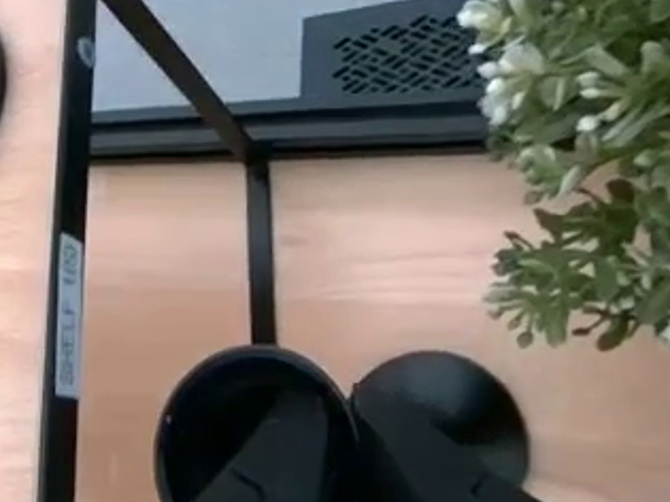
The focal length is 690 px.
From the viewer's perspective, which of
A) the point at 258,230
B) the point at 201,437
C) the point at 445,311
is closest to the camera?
the point at 201,437

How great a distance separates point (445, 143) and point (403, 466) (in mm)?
207

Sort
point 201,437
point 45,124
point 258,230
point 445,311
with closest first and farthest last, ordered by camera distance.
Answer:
point 201,437, point 45,124, point 445,311, point 258,230

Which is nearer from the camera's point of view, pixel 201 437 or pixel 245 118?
pixel 201 437

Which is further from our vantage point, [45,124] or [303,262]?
[303,262]

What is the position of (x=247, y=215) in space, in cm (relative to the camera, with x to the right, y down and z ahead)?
(-3.6, -1.4, 27.8)

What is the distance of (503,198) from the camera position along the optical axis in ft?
0.867

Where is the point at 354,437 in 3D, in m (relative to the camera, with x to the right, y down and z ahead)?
(0.002, 0.025, 0.092)

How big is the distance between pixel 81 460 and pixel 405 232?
0.156 meters

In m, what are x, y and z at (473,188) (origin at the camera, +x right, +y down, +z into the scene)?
(0.051, -0.023, 0.267)

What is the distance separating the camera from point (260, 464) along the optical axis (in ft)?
0.244

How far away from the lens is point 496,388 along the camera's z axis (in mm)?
242

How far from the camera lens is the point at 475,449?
0.771 ft

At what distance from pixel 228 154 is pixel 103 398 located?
113mm

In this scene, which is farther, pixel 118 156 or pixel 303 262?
pixel 118 156

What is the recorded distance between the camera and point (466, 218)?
264 mm

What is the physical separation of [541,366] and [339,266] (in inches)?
3.18

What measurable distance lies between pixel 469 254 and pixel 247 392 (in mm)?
163

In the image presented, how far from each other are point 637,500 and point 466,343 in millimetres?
74

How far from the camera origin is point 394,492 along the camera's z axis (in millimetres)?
74

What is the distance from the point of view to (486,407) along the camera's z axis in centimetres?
24.0

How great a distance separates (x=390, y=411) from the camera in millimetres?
93

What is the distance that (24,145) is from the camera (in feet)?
0.451
